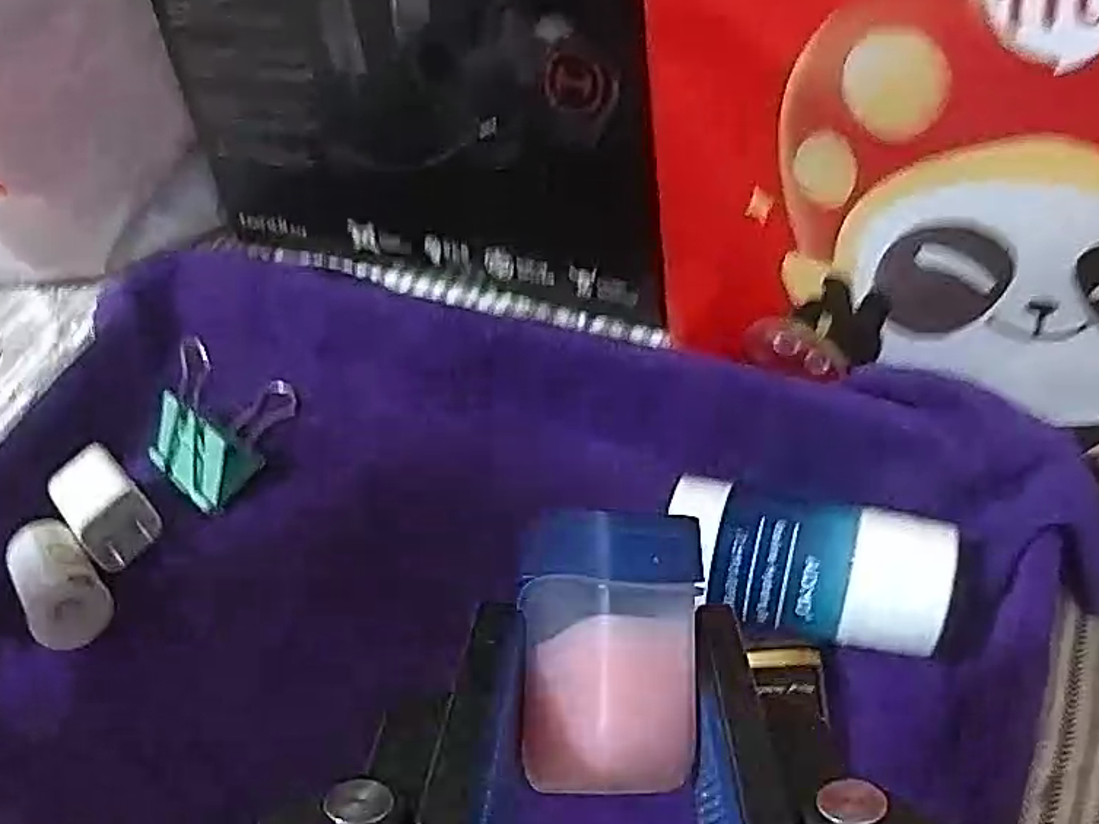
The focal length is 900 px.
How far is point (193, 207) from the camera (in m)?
0.381
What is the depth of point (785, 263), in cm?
25.1
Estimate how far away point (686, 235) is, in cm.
26.6
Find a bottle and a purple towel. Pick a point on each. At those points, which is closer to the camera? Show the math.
Bottle: pixel (825, 572), depth ≈ 21.3 cm
Purple towel: pixel (259, 645), depth ≈ 24.7 cm
Depths: 21.3 < 24.7
Closer to the camera: bottle
